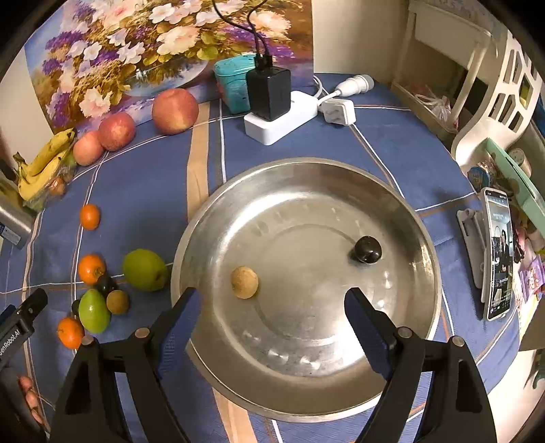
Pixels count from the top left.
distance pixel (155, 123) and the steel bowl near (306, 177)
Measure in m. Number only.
0.252
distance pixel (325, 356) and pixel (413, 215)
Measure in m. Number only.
0.153
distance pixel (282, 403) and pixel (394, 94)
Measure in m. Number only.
0.576
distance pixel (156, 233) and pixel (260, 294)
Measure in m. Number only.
0.131
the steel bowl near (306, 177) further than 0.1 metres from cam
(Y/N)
Y
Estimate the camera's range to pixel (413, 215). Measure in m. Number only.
0.168
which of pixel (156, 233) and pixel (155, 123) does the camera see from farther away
pixel (155, 123)
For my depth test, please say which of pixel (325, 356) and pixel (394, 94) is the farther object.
pixel (394, 94)
